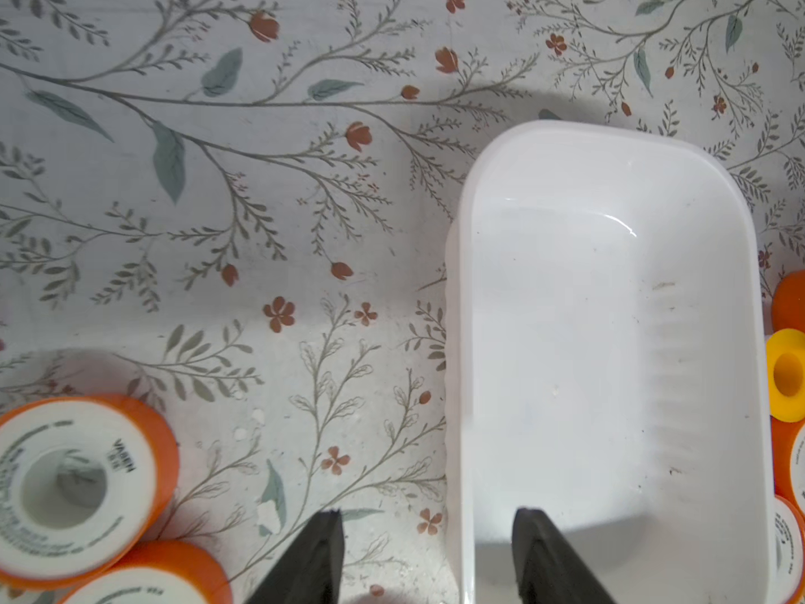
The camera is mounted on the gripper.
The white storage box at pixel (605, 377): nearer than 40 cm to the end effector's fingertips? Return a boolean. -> True
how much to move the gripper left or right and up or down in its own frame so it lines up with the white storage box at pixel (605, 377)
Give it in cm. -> 10.3 cm right, 5.0 cm down.
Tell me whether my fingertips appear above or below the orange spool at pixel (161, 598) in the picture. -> Above.
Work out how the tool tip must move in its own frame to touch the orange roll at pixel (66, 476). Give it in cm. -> 17.5 cm left, 5.6 cm down, 6.5 cm forward.
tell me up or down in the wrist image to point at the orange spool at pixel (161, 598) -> Down.
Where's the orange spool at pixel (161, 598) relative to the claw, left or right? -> Left.
